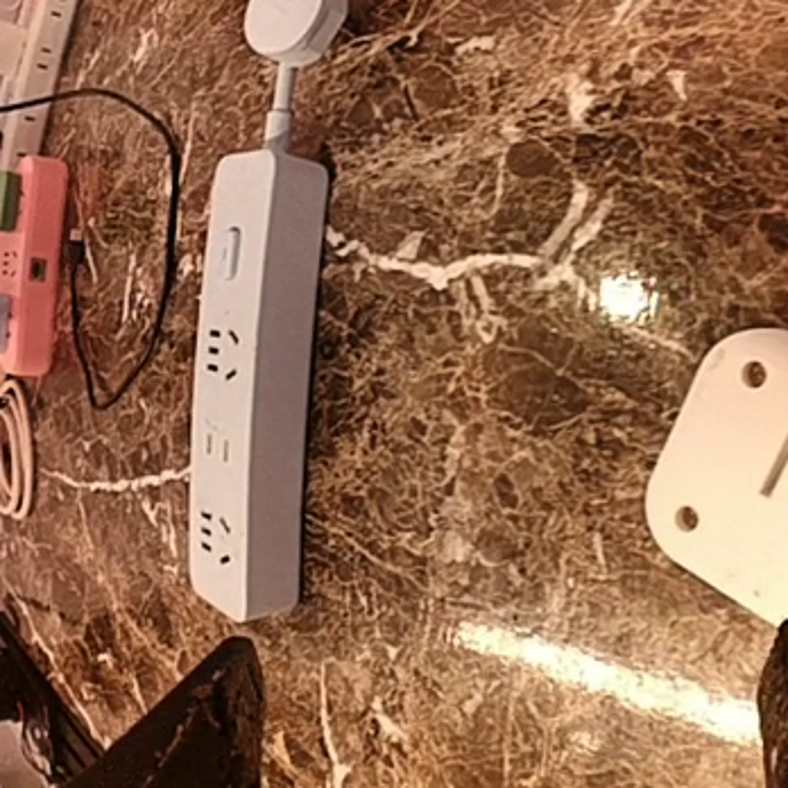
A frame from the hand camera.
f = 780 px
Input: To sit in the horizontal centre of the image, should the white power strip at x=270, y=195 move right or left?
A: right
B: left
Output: A
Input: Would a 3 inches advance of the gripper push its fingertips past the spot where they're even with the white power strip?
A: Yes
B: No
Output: B
